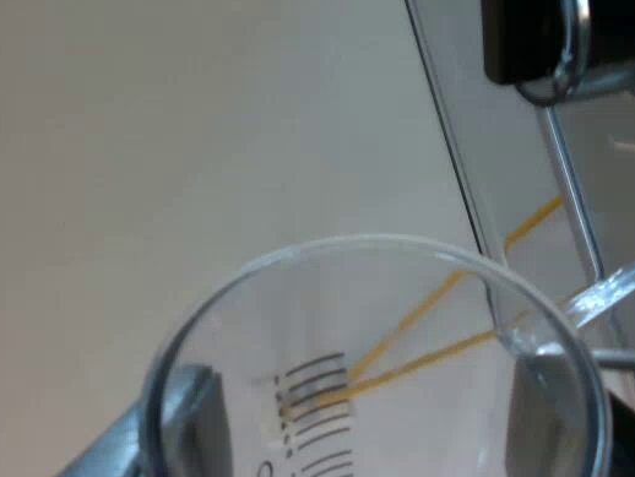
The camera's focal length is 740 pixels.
(1) please estimate depth for the point at x=14, y=189
Solution: From the viewpoint of this photo, the point at x=14, y=189 is 73.9 centimetres away.
(2) Estimate the camera's range to the point at x=80, y=263.
Solution: The scene depth at the point at x=80, y=263 is 76.1 centimetres.
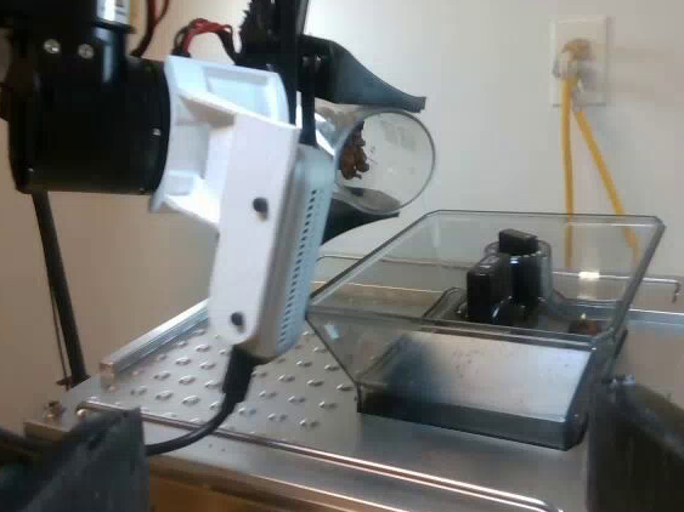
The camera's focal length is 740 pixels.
(3) please estimate depth for the rail at x=442, y=476
Solution: From the viewpoint of this photo, the rail at x=442, y=476 is 29.2 centimetres away.
(4) Estimate the camera's range to the point at x=524, y=316.
Solution: The scene depth at the point at x=524, y=316 is 36.9 centimetres.
